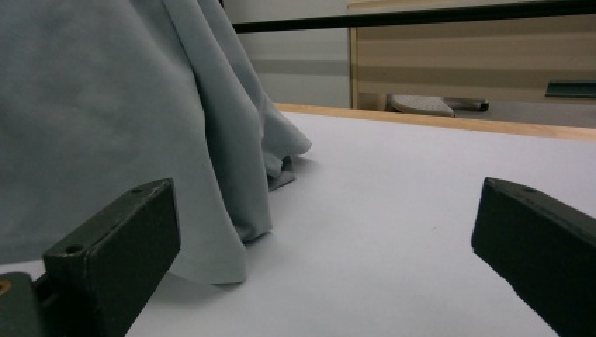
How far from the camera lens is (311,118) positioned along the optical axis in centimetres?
51.5

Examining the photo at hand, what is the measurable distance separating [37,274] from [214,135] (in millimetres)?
197

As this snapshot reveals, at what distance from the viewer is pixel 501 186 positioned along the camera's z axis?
0.279 feet

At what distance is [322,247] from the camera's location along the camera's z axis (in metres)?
0.25

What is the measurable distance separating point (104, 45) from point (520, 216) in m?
0.22

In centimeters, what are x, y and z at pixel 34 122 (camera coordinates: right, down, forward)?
(-15.5, -2.7, 17.9)

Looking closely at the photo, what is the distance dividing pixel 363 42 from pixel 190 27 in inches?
56.17

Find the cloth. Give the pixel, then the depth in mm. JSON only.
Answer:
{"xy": [106, 120], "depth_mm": 191}

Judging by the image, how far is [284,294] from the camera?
21.8 cm

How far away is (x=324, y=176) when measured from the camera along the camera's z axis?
352mm

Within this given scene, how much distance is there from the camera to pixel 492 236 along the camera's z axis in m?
0.09

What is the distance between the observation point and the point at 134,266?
0.07 metres

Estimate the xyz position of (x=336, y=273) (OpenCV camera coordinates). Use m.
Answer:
(0.029, 0.079, 0.229)

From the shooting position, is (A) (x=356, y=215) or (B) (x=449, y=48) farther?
(B) (x=449, y=48)

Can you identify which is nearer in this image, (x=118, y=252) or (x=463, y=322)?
(x=118, y=252)

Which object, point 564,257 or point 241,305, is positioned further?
point 241,305

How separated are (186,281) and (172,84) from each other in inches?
5.85

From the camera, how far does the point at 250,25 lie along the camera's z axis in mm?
1376
